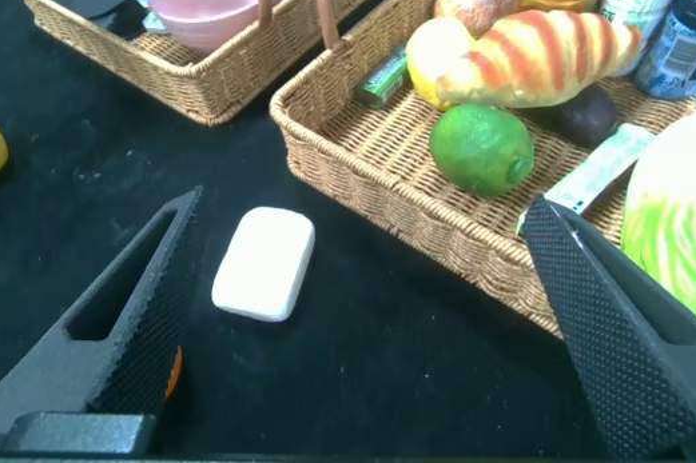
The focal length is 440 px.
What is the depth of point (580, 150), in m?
0.359
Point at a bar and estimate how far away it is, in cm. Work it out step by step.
Position in the image: (266, 262)
Opposite edges: (246, 315), (282, 209)
Size in the image = √((282 - 246)² + (315 - 209)²) = 112 px
Real size ≈ 8.7 cm
Distance from the camera = focal length · real size / size in the image = 440 · 8.7 / 112 = 34.2 cm
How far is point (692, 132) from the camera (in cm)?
27.1
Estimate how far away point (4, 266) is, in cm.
37.4
